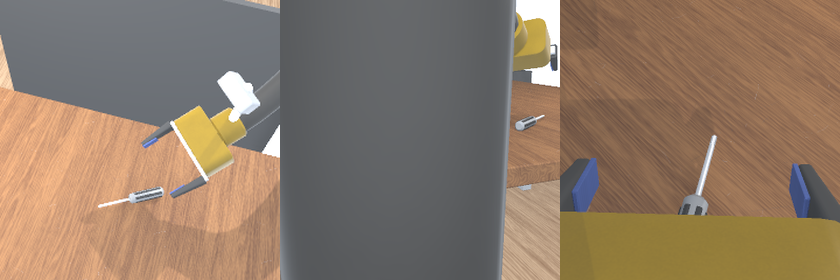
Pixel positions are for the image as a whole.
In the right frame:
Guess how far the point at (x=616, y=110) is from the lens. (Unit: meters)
0.327m
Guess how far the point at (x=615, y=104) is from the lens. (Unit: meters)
0.331m
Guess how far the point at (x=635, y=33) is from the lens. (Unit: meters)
0.386m
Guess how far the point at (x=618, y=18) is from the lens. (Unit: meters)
0.395m
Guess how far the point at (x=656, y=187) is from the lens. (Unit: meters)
0.292m
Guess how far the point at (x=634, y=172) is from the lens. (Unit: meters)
0.296m
